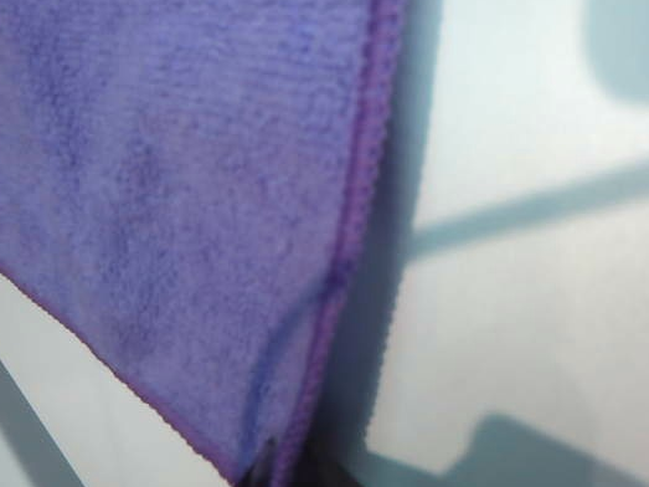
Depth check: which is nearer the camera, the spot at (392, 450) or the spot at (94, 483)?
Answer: The spot at (392, 450)
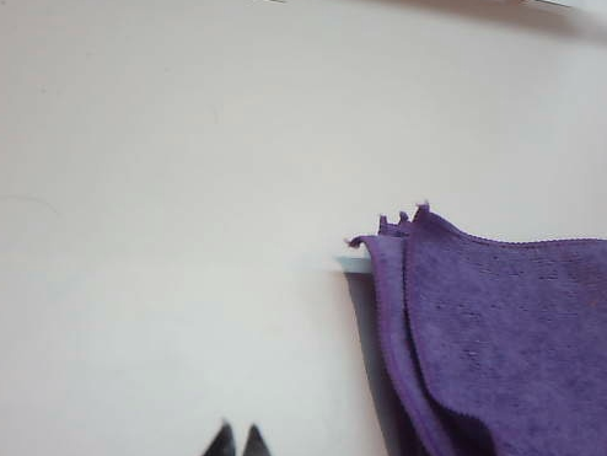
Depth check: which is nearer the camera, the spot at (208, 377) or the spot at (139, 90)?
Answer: The spot at (208, 377)
